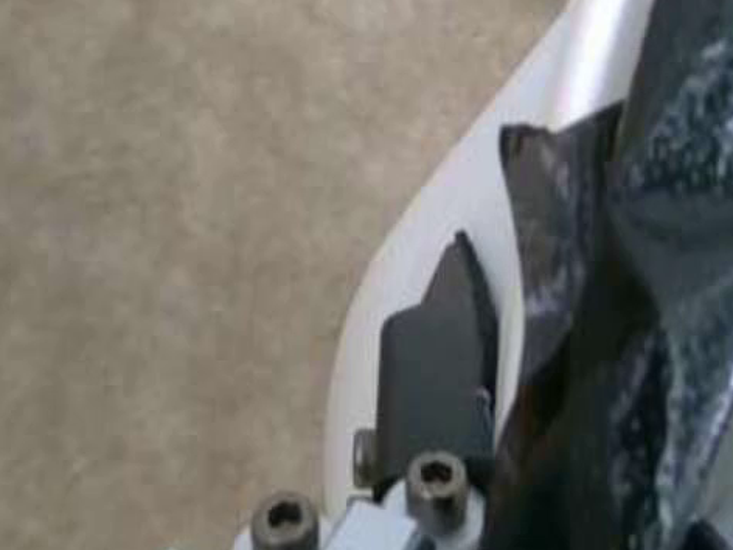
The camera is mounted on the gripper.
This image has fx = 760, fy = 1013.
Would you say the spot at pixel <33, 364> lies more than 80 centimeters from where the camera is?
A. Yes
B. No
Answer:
B
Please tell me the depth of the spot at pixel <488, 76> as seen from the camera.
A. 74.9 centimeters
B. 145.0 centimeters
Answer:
A
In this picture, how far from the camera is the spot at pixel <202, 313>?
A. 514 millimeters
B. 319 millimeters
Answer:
A
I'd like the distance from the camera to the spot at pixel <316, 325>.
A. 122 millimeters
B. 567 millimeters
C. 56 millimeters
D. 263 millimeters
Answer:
B
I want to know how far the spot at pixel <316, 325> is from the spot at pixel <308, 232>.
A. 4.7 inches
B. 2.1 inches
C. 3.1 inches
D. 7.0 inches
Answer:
B
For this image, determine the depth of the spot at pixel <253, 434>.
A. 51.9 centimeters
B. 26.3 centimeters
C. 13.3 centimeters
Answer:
A
